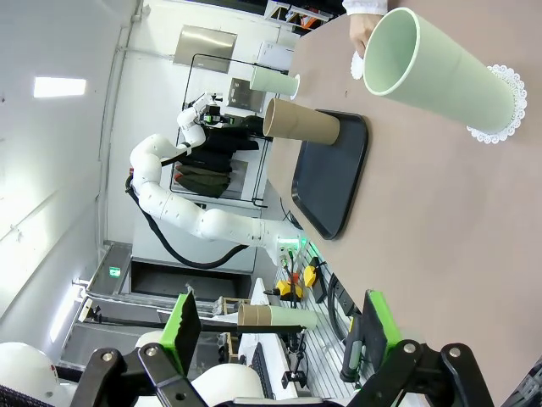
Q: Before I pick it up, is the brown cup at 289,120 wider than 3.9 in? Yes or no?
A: No
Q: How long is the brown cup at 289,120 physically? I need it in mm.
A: The longest measurement of the brown cup at 289,120 is around 168 mm.
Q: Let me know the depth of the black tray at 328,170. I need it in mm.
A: Looking through the camera, the black tray at 328,170 is about 697 mm away.
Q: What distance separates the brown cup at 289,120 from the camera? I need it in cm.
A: In camera coordinates, the brown cup at 289,120 has a depth of 62.0 cm.
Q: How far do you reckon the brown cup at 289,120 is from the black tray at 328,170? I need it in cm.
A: The distance from the brown cup at 289,120 to the black tray at 328,170 is 15.2 cm.
